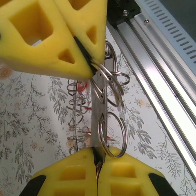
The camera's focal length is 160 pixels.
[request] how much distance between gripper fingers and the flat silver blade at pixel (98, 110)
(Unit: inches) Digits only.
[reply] 1.1
